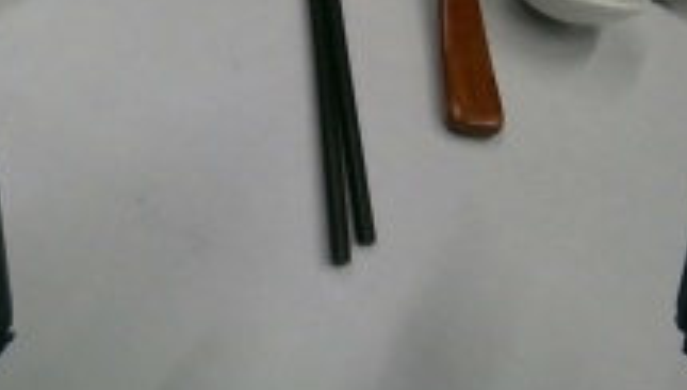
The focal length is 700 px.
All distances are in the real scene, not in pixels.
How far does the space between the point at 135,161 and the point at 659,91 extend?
159 mm

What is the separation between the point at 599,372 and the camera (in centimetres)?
15.7

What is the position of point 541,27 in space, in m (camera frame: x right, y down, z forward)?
(0.064, -0.054, 0.227)

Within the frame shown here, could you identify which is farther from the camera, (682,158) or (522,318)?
(682,158)

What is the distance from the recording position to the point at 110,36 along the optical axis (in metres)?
0.183

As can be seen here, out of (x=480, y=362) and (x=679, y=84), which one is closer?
(x=480, y=362)

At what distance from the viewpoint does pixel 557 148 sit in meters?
0.195

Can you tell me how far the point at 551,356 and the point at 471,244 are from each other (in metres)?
0.030

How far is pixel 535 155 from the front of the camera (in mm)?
191

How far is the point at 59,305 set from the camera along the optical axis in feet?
0.449

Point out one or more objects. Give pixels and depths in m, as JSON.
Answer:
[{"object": "chopsticks", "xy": [327, 36], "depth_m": 0.197}]

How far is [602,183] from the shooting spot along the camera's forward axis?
191mm

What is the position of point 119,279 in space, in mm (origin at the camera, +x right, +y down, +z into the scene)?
(-47, 18, 143)

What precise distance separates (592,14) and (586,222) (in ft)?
0.215

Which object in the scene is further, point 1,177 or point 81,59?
point 81,59

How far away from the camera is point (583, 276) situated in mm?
171

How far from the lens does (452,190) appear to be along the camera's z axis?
17.8 cm

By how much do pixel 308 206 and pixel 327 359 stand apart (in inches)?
1.49
